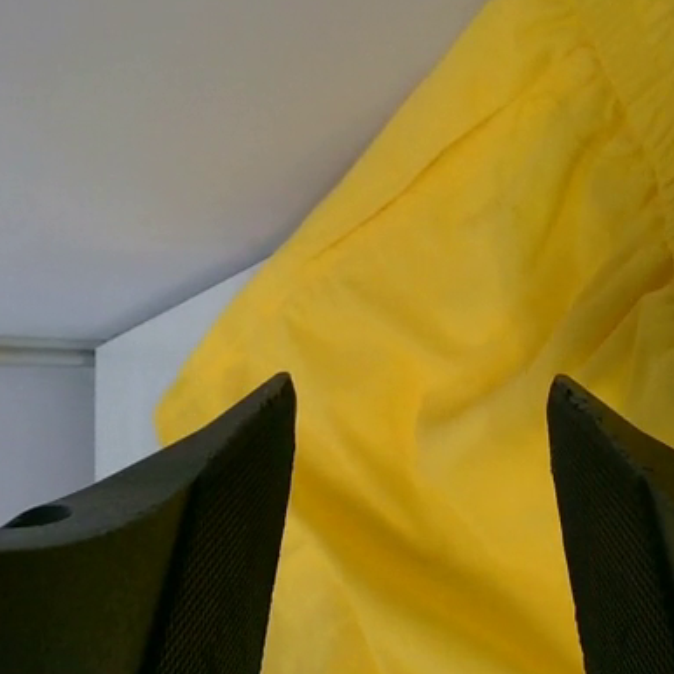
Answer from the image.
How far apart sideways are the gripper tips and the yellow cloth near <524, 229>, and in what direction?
From here, 0.036m to the right.

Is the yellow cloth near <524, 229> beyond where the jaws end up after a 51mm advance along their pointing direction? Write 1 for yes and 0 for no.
1

